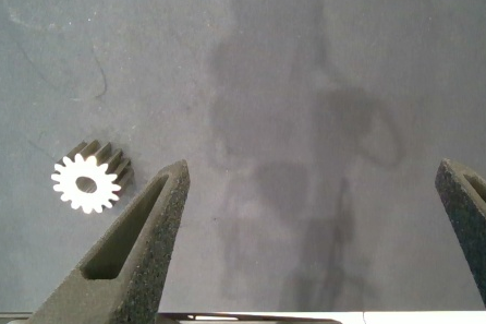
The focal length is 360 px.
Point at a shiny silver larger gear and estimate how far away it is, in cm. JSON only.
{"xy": [93, 175], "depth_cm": 26.2}
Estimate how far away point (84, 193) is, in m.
0.269
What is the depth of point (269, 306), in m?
0.375
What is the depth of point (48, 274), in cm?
34.5
